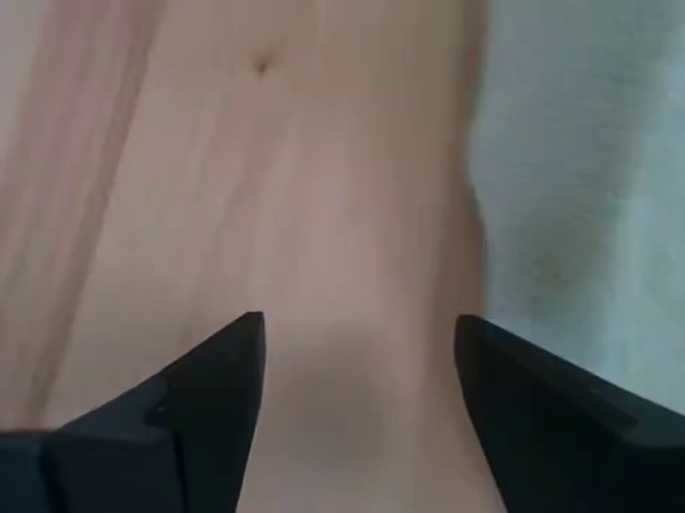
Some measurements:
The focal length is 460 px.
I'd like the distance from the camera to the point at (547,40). 17.1 centimeters
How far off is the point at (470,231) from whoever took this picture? 14.8 centimeters
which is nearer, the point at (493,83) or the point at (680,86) the point at (493,83)
